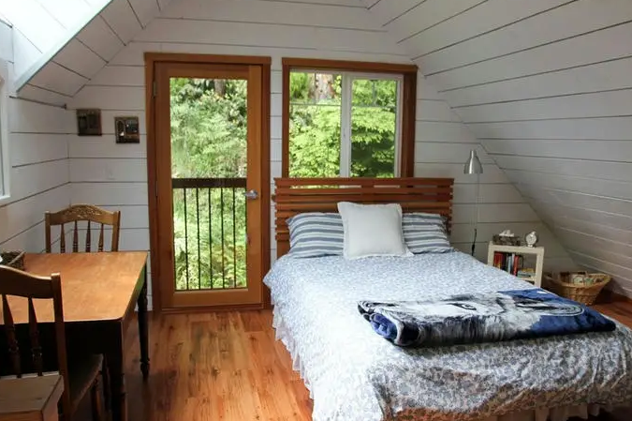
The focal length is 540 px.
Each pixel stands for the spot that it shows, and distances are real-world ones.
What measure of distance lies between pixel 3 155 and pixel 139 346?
1268 millimetres

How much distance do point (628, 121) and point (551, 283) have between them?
1.92m

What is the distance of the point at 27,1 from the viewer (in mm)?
2579

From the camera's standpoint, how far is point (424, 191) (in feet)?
13.4

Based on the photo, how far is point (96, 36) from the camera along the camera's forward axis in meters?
2.93

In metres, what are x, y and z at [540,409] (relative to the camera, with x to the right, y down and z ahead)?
(0.97, 0.86, 2.34)

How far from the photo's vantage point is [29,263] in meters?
2.49

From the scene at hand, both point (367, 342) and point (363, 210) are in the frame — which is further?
point (363, 210)

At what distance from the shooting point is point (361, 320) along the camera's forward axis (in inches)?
92.8

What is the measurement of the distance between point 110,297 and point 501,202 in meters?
3.30

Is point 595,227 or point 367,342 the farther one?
point 595,227

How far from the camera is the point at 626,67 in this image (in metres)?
2.45

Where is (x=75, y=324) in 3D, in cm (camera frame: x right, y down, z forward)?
(-78, 37, 176)

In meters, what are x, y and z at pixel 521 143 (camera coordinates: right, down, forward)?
(1.42, -0.46, 3.74)

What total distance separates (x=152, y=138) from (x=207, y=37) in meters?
0.78

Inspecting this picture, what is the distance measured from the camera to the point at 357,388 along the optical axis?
200 centimetres

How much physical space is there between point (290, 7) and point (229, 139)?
39.6 inches

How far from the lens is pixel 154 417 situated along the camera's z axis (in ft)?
8.27

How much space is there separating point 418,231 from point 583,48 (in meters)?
1.66

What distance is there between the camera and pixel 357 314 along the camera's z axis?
2.42 meters

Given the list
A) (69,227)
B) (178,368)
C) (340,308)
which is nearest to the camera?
(340,308)

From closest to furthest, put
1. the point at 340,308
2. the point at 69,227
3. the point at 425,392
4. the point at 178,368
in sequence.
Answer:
1. the point at 425,392
2. the point at 340,308
3. the point at 178,368
4. the point at 69,227

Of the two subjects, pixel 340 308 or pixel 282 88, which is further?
pixel 282 88
